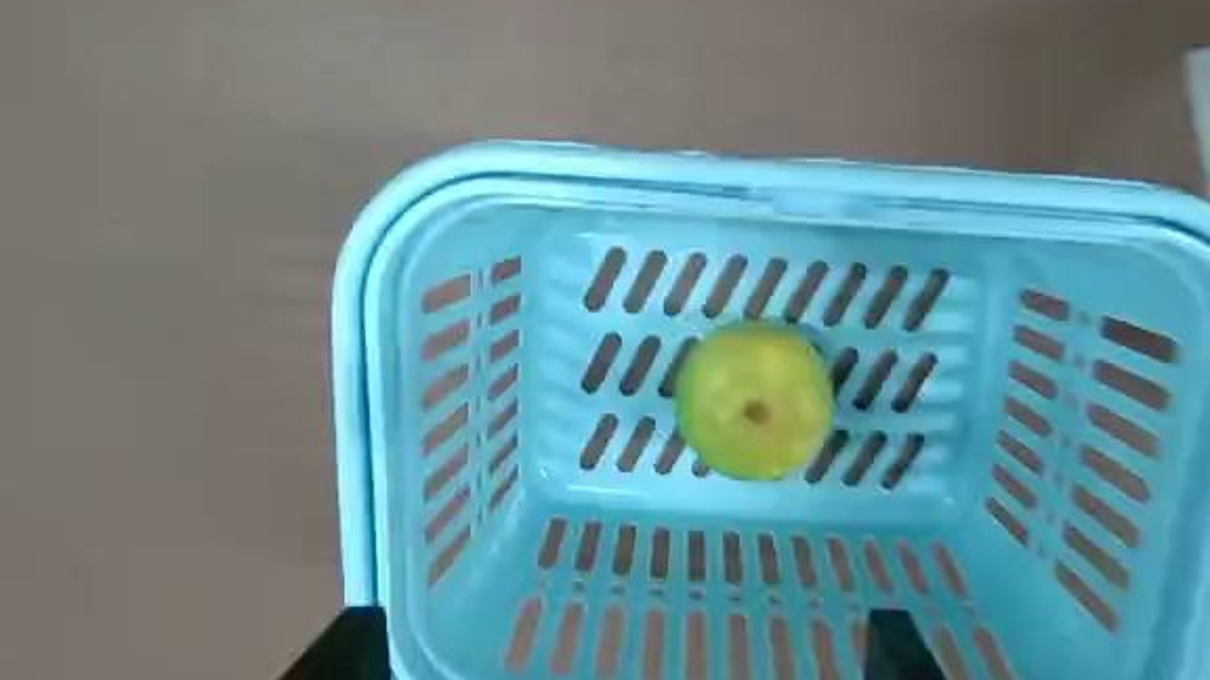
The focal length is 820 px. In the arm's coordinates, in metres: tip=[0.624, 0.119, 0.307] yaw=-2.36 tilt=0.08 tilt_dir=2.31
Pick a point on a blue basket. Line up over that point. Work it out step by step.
Blue basket: pixel (818, 173)
Going straight down, the gripper lands at: (672, 335)
Offset right in the image ≈ 0.053 m
Offset up in the image ≈ 0.086 m
Image right, in the arm's axes = (cos(yaw), sin(yaw)) = (cos(-2.36), sin(-2.36)) = (-0.710, -0.704)
Image up, in the arm's axes = (-sin(yaw), cos(yaw)) = (0.704, -0.710)
Move = offset right × image right + offset up × image up = 0.053 × (-0.710, -0.704) + 0.086 × (0.704, -0.710) = (0.023, -0.098) m
New position = tip + move = (0.624, 0.119) + (0.023, -0.098) = (0.647, 0.021) m
Length of the move = √(0.023² + (-0.098)²) = 0.101 m
Lined up before moving (within 0.02 m)? 0.101 ≥ 0.02, so no
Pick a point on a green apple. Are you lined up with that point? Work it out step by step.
Green apple: pixel (757, 399)
Going straight down, the gripper lands at: (672, 335)
Offset right in the image ≈ 0.043 m
Offset up in the image ≈ -0.020 m
Image right, in the arm's axes = (cos(yaw), sin(yaw)) = (cos(-2.36), sin(-2.36)) = (-0.710, -0.704)
Image up, in the arm's axes = (-sin(yaw), cos(yaw)) = (0.704, -0.710)
Move = offset right × image right + offset up × image up = 0.043 × (-0.710, -0.704) + (-0.020) × (0.704, -0.710) = (-0.045, -0.016) m
New position = tip + move = (0.624, 0.119) + (-0.045, -0.016) = (0.579, 0.103) m
Length of the move = √((-0.045)² + (-0.016)²) = 0.048 m
Lined up (within 0.02 m)? 0.048 ≥ 0.02, so no
